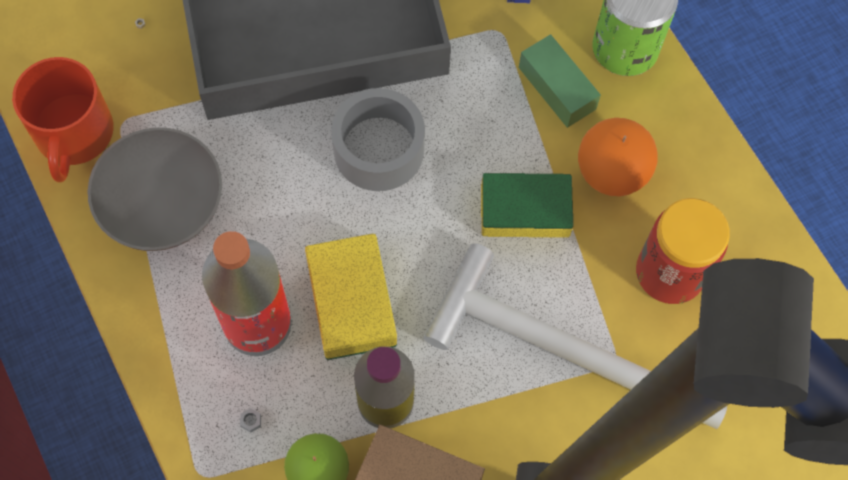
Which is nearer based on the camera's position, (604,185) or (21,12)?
(604,185)

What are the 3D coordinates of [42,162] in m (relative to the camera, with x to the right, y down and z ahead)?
(-0.403, -0.082, 1.351)

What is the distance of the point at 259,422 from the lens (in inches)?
48.91

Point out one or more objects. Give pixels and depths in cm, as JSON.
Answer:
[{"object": "block", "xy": [559, 80], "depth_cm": 135.7}, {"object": "sponge", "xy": [350, 296], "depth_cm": 126.4}]

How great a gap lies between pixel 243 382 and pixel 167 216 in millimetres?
196

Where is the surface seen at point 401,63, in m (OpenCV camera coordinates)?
(-0.024, -0.186, 1.349)

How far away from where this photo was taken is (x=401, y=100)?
1.329 meters

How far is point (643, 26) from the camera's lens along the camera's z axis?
1299 millimetres

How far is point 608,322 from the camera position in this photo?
4.253 feet

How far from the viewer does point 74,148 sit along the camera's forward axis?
51.85 inches

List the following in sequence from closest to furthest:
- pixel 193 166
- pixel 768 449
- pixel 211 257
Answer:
pixel 211 257 → pixel 768 449 → pixel 193 166

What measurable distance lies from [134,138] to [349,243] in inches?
10.01

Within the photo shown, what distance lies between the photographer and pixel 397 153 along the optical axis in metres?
1.360

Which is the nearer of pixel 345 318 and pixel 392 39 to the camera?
pixel 345 318

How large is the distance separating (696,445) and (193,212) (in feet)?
1.838

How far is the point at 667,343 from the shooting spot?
4.229 ft

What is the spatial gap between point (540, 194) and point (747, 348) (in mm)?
726

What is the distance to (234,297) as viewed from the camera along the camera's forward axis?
1127mm
